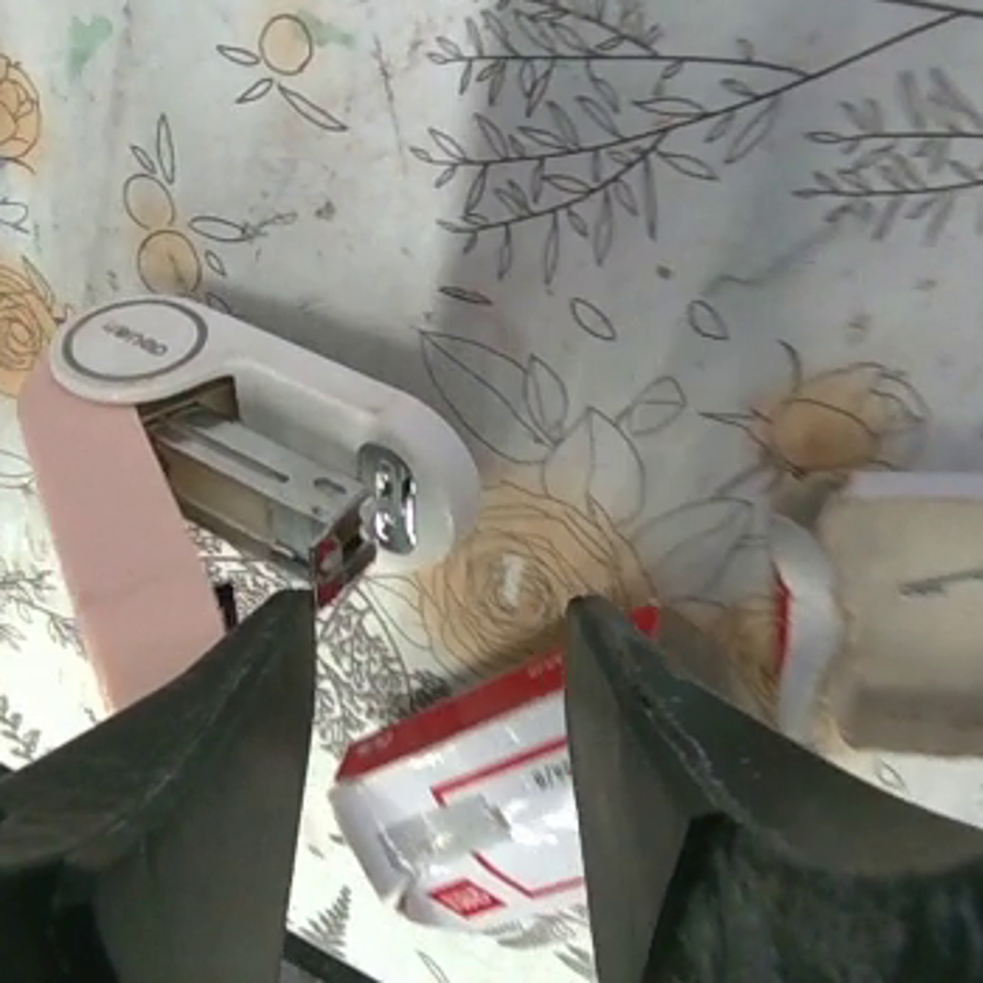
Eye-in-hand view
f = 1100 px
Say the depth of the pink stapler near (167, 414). The depth is 6.3 inches.
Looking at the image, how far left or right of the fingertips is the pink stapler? About 1.5 inches to the left, I think.
